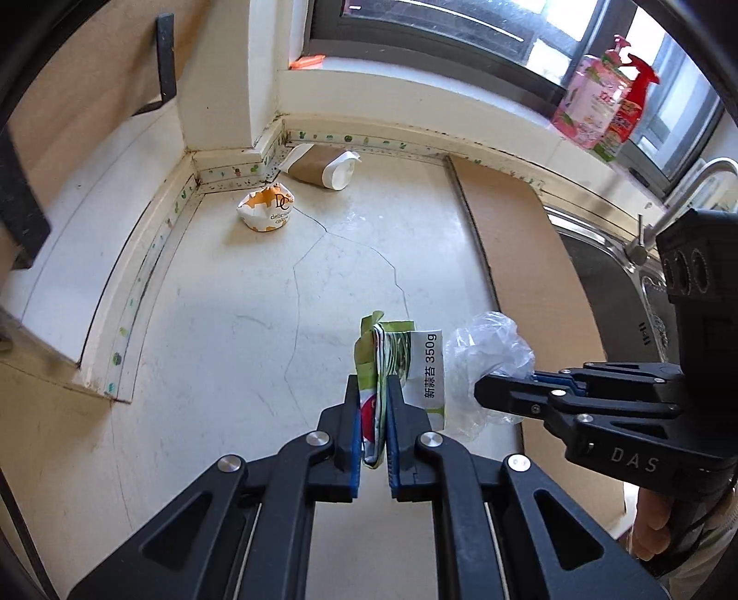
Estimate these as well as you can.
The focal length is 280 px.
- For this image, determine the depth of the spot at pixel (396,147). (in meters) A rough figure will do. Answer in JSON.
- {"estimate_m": 0.36}
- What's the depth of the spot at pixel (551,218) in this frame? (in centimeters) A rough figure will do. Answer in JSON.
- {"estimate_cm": 38}
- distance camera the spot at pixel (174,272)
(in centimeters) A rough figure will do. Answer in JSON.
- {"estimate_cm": 22}
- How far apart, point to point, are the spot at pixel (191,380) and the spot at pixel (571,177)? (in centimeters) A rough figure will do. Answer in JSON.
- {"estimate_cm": 63}
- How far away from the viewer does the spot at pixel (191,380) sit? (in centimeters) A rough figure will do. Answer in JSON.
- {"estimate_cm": 18}
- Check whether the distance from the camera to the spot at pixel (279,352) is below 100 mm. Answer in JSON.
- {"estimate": false}
